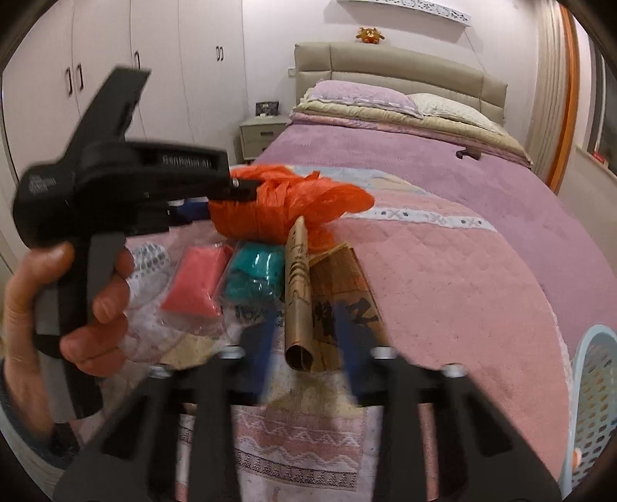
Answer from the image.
distance from the rolled brown paper bag located at [305, 294] to the purple bed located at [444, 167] is roughly ninety-eight centimetres
Of the purple bed and the rolled brown paper bag, nearest the camera position is the rolled brown paper bag.
